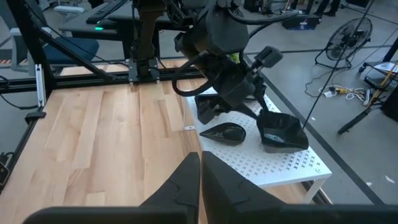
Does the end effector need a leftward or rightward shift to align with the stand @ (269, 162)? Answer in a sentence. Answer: Relative to my fingers, the stand @ (269, 162) is on my right.
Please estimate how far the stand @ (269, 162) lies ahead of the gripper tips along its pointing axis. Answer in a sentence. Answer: Projected onto the approach axis, the distance from the fingertips to the stand @ (269, 162) comes to 26.6 centimeters.
